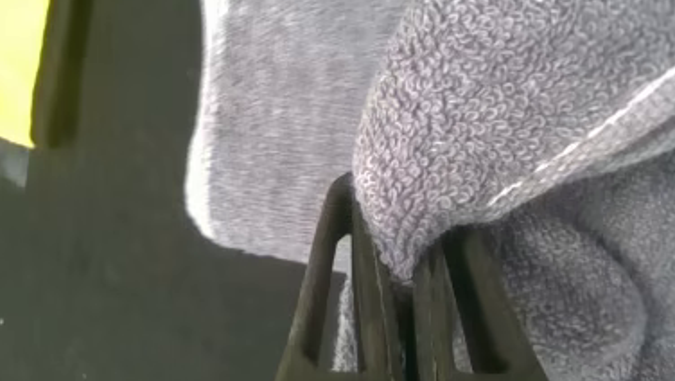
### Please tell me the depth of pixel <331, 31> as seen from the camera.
189 mm

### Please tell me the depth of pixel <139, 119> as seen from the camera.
247 mm

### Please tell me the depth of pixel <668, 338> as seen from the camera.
170 mm

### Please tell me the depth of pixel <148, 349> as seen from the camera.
282 mm

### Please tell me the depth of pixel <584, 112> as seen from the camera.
114 mm

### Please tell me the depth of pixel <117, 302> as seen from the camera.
281 mm

